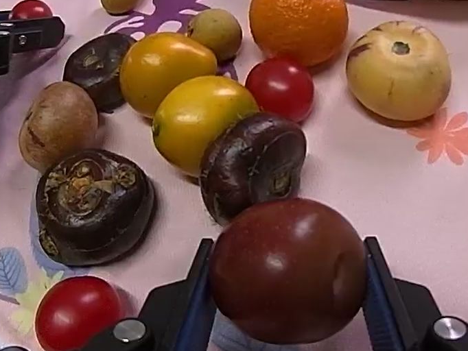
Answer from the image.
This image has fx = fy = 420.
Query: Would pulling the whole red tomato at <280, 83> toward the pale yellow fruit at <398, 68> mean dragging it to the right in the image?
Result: yes
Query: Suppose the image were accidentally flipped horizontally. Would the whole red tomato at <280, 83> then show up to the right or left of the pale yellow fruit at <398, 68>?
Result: right
